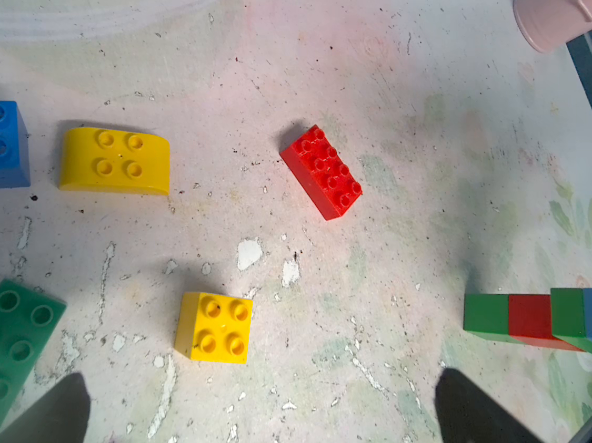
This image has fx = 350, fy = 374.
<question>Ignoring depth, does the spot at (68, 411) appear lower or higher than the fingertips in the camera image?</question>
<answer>lower</answer>
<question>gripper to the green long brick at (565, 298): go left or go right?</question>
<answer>right</answer>
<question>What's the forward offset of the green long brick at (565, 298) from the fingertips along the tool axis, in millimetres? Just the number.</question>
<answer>125</answer>
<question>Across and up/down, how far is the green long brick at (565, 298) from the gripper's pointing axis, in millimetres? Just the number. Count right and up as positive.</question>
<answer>(217, -99)</answer>
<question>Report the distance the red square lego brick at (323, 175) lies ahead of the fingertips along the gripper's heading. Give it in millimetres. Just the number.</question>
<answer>175</answer>
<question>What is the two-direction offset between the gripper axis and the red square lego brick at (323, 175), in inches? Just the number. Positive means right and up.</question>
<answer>(1.8, -1.3)</answer>
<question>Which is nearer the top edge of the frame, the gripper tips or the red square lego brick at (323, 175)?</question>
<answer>the red square lego brick at (323, 175)</answer>
